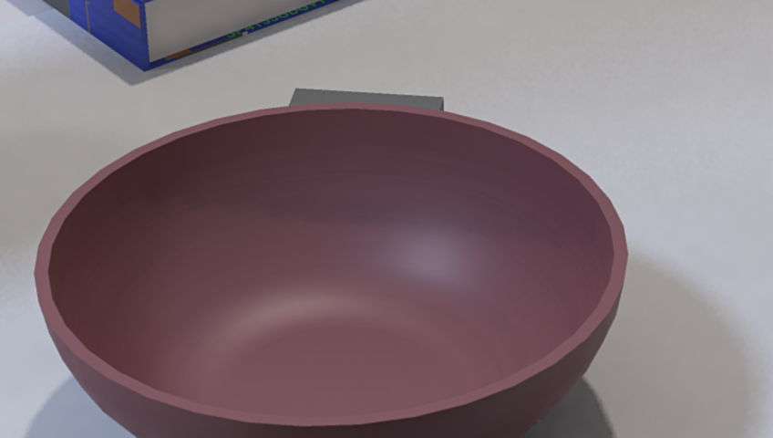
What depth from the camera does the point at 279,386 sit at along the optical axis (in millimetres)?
625

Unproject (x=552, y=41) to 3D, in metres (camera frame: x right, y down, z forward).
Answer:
(0.046, -0.049, 0.766)

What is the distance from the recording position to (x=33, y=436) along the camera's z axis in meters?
0.618

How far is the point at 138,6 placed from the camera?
748 millimetres

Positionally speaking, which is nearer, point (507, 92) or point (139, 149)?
point (139, 149)

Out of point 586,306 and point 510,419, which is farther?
point 586,306

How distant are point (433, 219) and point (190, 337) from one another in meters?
0.064

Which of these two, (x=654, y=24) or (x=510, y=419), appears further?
(x=654, y=24)

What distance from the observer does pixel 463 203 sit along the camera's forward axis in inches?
25.69

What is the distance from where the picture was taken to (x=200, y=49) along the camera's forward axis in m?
0.767

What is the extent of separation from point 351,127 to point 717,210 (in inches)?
3.86

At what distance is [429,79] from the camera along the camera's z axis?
0.750 meters

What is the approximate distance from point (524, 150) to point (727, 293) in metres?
0.062

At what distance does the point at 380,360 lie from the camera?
63.2 cm

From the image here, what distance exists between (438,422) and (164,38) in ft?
0.769

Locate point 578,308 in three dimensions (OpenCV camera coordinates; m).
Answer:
(0.042, 0.020, 0.617)

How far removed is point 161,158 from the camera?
2.115 feet

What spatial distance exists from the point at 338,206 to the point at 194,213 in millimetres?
35

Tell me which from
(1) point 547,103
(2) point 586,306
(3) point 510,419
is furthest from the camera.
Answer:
(1) point 547,103

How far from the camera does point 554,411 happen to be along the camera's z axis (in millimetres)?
621

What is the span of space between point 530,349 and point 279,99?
14.7cm

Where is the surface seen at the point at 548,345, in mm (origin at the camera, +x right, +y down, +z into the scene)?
(36, 28, 619)

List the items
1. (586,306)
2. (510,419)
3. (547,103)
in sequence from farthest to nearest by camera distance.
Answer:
(547,103)
(586,306)
(510,419)
